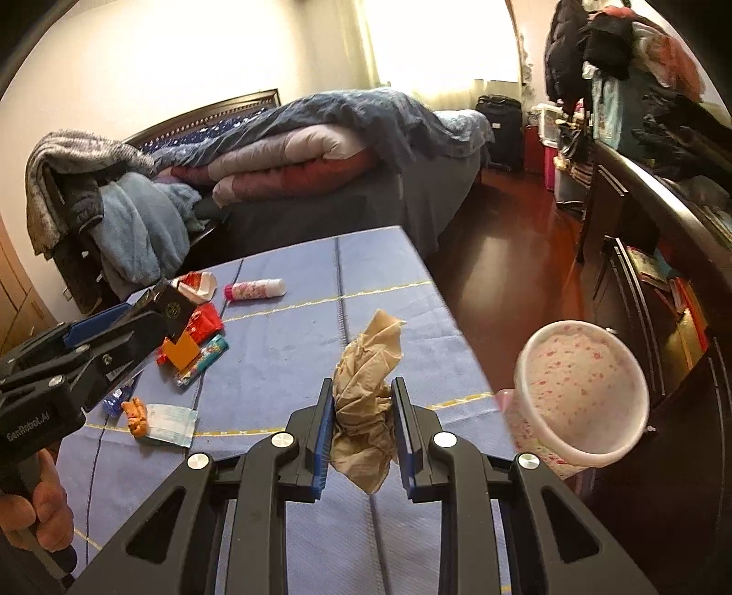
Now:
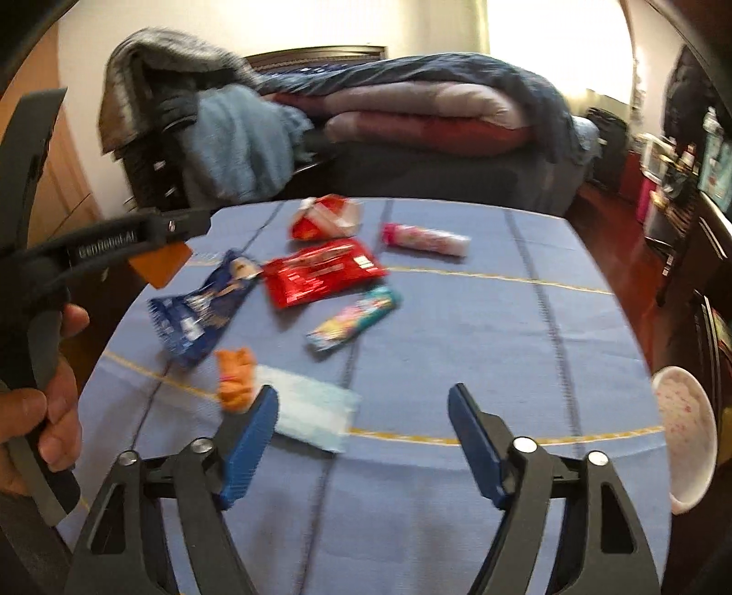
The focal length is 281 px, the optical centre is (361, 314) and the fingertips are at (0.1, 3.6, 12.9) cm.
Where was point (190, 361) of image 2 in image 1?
[117, 412]
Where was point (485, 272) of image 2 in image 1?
[297, 303]
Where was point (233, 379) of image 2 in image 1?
[134, 416]
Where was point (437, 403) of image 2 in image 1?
[247, 408]
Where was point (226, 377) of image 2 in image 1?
[130, 416]
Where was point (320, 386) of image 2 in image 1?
[177, 409]
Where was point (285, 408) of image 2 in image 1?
[159, 425]
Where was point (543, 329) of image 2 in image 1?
[338, 336]
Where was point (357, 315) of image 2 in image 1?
[199, 360]
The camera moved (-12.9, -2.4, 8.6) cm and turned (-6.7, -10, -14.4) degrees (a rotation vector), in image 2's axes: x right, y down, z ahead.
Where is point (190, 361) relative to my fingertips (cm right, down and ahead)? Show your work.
Match in image 1: (117, 412)
Lens distortion: too large to triangulate
Depth by eye ≈ 20.4 cm
Right of the camera ≈ -14.5 cm
Down from the camera ≈ 4.0 cm
Offset = (right, down, depth) - fingertips = (-14.5, 4.0, 20.4) - (0.1, 3.6, 12.9) = (-14.6, 0.4, 7.5) cm
Would the fingertips close on that exact spot? no
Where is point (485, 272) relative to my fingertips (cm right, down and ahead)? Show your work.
Match in image 1: (297, 303)
Lens distortion: too large to triangulate
Depth by eye ≈ 25.3 cm
Right of the camera ≈ 12.1 cm
Down from the camera ≈ -4.1 cm
Offset = (right, down, depth) - fingertips = (12.1, -4.1, 25.3) - (0.1, 3.6, 12.9) = (12.0, -7.7, 12.4) cm
Would the fingertips close on that exact spot? no
